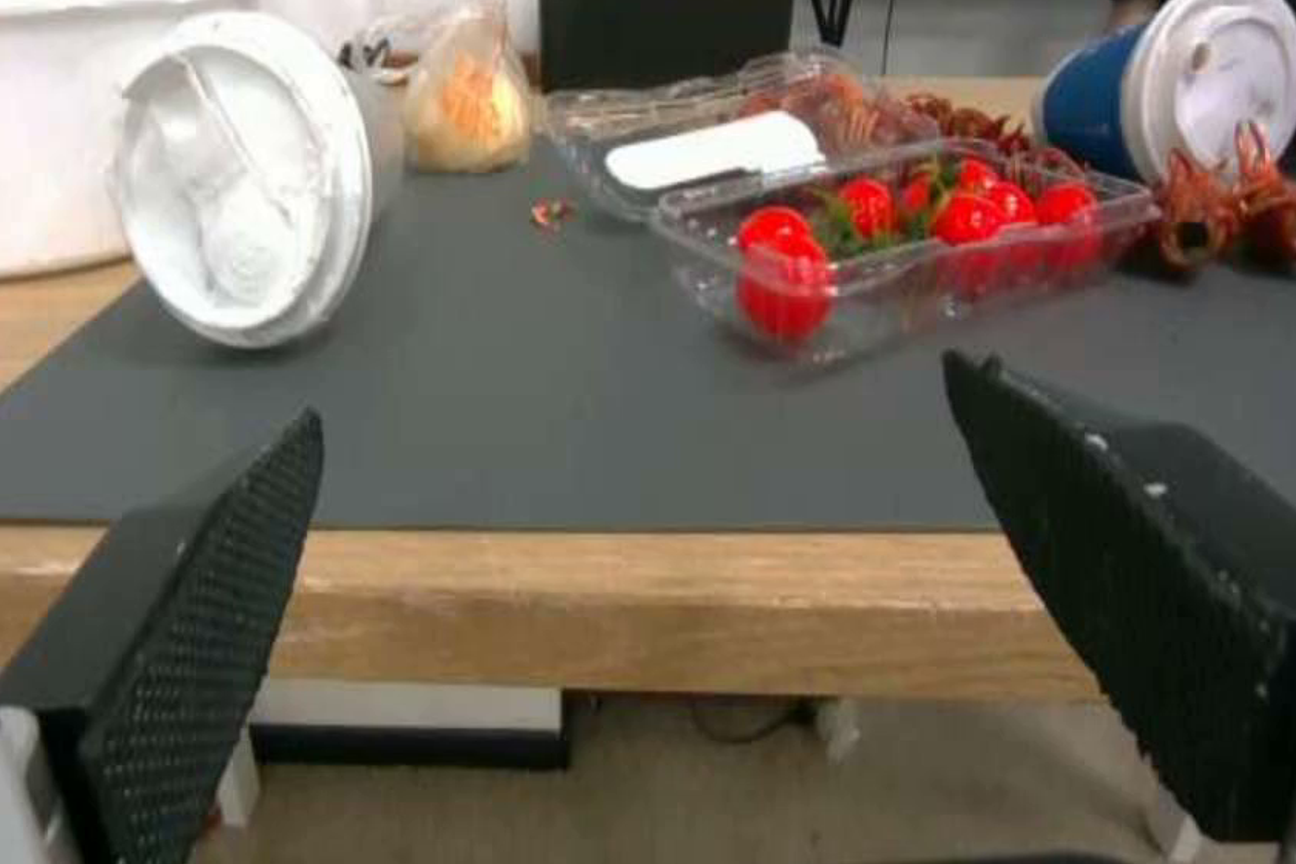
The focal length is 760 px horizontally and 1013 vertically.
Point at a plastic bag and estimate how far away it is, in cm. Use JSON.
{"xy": [466, 107], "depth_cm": 45.7}
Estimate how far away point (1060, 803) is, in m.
1.050
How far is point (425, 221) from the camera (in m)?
0.402
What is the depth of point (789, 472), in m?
0.214
